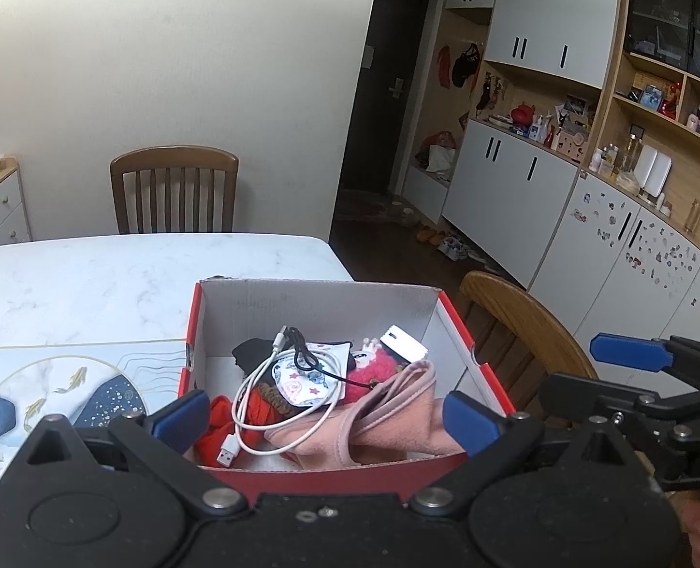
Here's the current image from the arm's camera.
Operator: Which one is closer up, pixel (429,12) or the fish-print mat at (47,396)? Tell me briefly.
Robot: Closer: the fish-print mat at (47,396)
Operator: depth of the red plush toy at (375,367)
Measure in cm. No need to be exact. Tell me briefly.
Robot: 33 centimeters from the camera.
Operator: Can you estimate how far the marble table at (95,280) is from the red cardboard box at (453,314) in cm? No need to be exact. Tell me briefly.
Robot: They're about 52 centimeters apart.
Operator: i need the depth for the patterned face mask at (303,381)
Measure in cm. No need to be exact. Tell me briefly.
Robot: Close to 30 centimeters.
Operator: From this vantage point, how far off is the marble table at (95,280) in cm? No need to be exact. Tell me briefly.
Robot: It's roughly 46 centimeters from the lens.
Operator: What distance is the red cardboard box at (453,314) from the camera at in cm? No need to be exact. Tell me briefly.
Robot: Somewhere near 39 centimeters.
